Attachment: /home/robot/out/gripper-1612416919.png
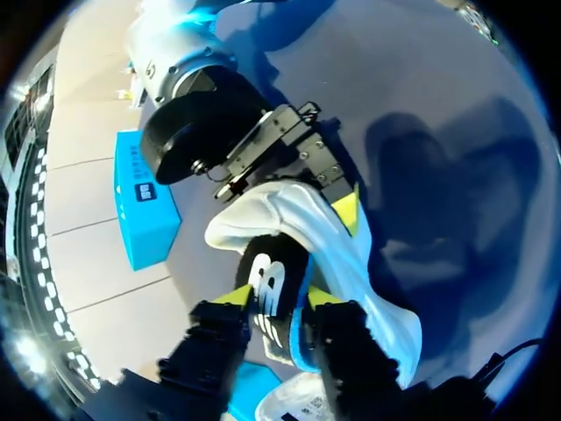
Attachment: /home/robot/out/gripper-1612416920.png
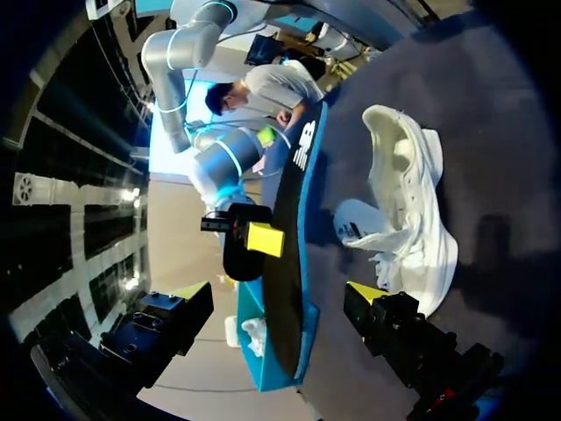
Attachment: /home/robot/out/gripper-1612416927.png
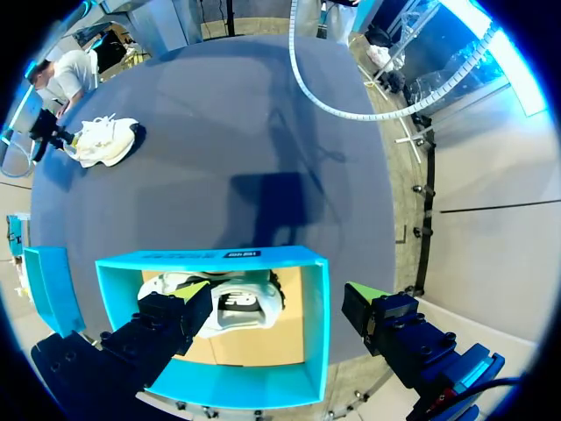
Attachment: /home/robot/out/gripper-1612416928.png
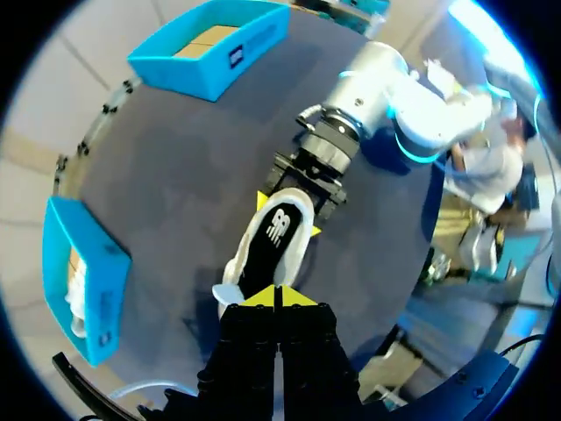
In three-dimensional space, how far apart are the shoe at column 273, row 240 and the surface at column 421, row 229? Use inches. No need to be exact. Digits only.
15

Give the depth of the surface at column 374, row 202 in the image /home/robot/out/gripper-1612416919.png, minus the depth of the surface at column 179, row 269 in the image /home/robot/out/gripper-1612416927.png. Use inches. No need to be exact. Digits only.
-2

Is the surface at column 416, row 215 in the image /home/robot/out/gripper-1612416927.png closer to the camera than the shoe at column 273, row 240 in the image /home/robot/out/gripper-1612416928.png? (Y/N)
N

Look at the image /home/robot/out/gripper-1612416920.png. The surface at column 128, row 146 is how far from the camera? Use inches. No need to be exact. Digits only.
160

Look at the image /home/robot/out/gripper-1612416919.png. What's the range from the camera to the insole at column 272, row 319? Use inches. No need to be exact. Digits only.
4

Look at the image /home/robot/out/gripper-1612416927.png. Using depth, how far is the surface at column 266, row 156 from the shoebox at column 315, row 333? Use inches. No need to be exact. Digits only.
13

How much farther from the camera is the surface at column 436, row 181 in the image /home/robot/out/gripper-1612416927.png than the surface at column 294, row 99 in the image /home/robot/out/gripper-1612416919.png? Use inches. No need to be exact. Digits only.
38

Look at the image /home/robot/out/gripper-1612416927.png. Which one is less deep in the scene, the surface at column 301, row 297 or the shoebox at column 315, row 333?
shoebox at column 315, row 333

